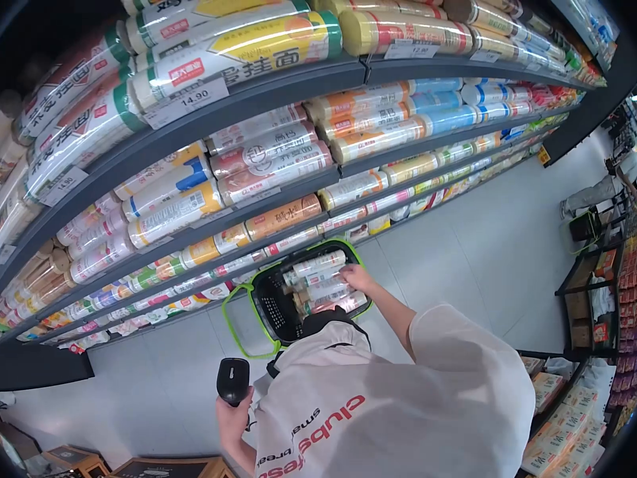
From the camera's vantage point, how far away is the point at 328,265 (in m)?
1.156

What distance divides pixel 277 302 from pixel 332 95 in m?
1.169

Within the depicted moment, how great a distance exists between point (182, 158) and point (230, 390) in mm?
487

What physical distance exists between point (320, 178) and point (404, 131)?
0.238 meters

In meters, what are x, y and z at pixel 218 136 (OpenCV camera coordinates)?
(-0.228, -0.235, 0.488)

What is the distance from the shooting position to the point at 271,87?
23.5cm

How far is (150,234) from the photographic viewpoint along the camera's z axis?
43.2cm

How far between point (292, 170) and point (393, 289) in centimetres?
131.7

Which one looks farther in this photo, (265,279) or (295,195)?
(265,279)

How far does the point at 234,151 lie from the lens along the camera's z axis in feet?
1.597

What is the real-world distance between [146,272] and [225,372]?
0.518m

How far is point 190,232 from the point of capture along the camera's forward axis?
0.497m

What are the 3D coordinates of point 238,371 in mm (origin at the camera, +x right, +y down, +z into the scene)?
(-156, 265, 415)

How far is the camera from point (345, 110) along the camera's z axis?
0.497 meters

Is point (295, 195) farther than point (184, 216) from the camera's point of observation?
Yes

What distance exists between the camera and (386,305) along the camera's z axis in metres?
0.574

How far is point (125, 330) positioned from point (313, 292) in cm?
130.3

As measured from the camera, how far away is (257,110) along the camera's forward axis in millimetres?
256

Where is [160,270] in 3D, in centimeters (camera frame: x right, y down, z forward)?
(-53.9, 11.3, 70.5)

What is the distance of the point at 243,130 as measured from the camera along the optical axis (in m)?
0.500
